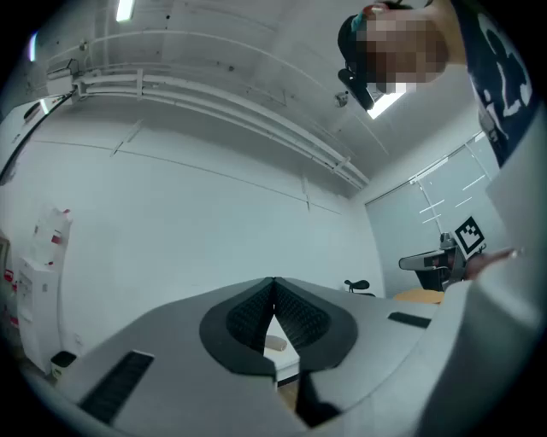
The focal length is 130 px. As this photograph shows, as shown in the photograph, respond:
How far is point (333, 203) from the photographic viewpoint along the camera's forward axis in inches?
88.70

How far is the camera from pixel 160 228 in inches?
32.83

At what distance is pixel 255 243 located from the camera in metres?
1.205

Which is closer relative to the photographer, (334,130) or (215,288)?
(215,288)

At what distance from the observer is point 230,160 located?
146.3 cm

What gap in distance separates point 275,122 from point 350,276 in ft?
7.899

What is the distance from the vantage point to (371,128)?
6.763 ft

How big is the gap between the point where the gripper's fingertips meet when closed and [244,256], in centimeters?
106.4

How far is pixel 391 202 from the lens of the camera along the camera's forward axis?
1.885 metres

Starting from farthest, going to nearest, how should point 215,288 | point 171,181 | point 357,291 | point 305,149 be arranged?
point 305,149, point 357,291, point 171,181, point 215,288

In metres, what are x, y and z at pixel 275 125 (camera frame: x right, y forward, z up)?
(0.032, 1.413, 1.138)

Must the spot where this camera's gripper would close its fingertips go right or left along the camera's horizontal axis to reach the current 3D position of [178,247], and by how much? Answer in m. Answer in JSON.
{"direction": "left", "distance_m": 0.745}

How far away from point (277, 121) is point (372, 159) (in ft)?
8.089

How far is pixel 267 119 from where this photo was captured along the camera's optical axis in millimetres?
1344

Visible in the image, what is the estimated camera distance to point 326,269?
1506 millimetres

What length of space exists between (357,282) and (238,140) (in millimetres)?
2462

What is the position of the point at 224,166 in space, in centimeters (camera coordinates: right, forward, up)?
(-56.4, 138.7, 59.2)

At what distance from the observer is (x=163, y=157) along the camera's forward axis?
1040 millimetres

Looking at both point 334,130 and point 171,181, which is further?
point 334,130

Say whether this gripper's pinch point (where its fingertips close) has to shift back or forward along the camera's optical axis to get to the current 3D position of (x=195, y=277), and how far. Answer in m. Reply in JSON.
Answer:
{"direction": "forward", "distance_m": 0.727}

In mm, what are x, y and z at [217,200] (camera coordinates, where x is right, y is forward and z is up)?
(-537, 1185, 162)

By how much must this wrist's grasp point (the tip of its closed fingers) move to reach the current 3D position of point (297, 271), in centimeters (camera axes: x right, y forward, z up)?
(25.6, 118.8, -53.4)

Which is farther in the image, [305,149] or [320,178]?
[320,178]

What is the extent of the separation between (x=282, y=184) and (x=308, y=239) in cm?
81.4

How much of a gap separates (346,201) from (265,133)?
85.50 inches

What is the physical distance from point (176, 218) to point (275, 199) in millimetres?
1074

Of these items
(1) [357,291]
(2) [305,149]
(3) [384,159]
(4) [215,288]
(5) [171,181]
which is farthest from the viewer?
(3) [384,159]
